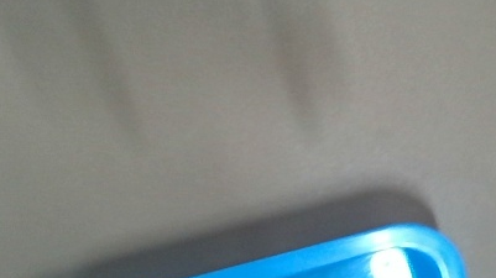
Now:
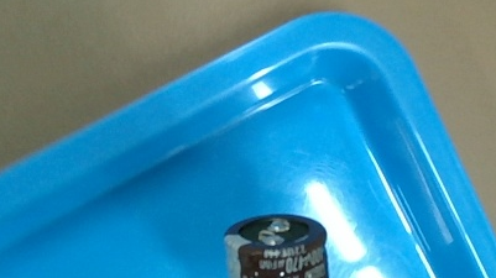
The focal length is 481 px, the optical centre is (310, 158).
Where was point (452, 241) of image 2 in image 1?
out of view
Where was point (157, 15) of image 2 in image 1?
[291, 177]
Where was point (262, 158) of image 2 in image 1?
out of view
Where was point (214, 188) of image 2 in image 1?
out of view
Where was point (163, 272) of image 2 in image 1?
out of view
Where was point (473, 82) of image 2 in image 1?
out of view
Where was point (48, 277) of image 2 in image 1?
out of view
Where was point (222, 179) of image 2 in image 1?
out of view
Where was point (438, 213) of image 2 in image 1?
out of view
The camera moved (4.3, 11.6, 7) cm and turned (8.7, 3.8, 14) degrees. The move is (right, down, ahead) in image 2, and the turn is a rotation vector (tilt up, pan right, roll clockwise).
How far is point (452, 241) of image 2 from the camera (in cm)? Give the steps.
Match in image 1: out of view, so can't triangulate
Estimated depth ≈ 20.3 cm
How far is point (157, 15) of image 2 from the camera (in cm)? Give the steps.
Match in image 1: (291, 177)
Lens distortion: small
With the camera's turn undone = (291, 177) rotated by (-8.7, -3.8, -14) degrees = (273, 259)
Disparity in y = 259 - 15 = 244 px
Pixels from centre = 259 - 158 = 101 px
Depth = (focal length * move down - pixels from centre * move ahead) / disparity = (481 * 11.6 - 101 * 7) / 244 = (5579.6 - 707) / 244 = 4872.6 / 244 = 20.0 cm
